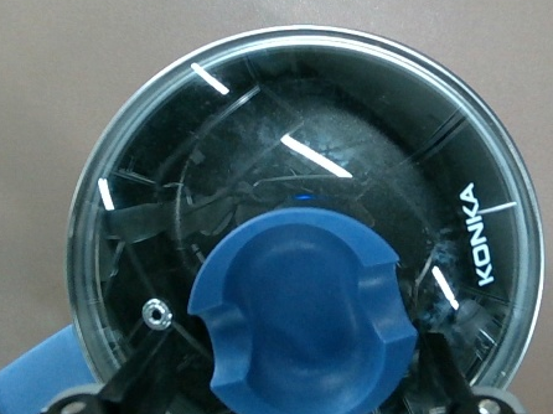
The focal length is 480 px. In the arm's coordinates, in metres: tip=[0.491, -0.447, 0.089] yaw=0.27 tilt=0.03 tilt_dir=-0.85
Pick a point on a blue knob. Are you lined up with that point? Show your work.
Blue knob: at (295, 296)
Spot straight below the gripper: (298, 346)
Offset right in the picture ≈ 0.002 m
Offset up in the picture ≈ 0.029 m
Picture right, in the arm's axes = (cos(yaw), sin(yaw)) = (cos(0.27), sin(0.27)) = (0.964, 0.267)
Picture up, in the arm's axes = (-sin(yaw), cos(yaw)) = (-0.267, 0.964)
Move = offset right × picture right + offset up × picture up = 0.002 × (0.964, 0.267) + 0.029 × (-0.267, 0.964) = (-0.006, 0.028) m
Goal = tip + move = (0.491, -0.447) + (-0.006, 0.028) = (0.485, -0.419) m
Distance to move = √((-0.006)² + 0.028²) = 0.029 m
Lined up (within 0.02 m)? 0.029 ≥ 0.02, so no
